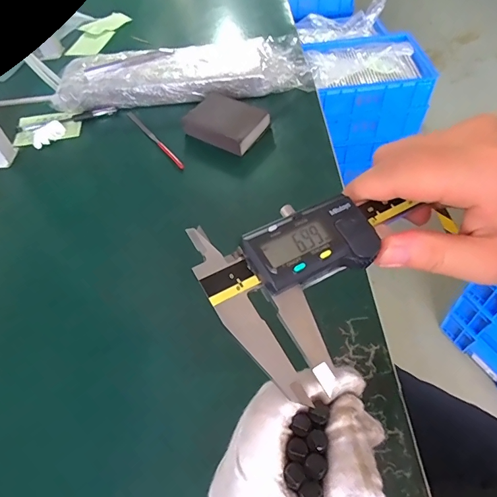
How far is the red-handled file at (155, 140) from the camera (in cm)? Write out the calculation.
Opposite edges: (128, 112), (184, 169)
Actual span ≈ 11.0 cm
Apparent span = √((184 − 128)² + (169 − 112)²) = 80 px
Focal length ≈ 390 px
Distance from the camera = focal length × actual span / apparent span = 390 × 11.0 / 80 = 53.6 cm
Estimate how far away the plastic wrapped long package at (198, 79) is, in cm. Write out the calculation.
Opposite edges: (58, 88), (306, 61)
Actual span ≈ 36.9 cm
Apparent span = √((306 − 58)² + (88 − 61)²) = 249 px
Distance from the camera = focal length × actual span / apparent span = 390 × 36.9 / 249 = 57.8 cm
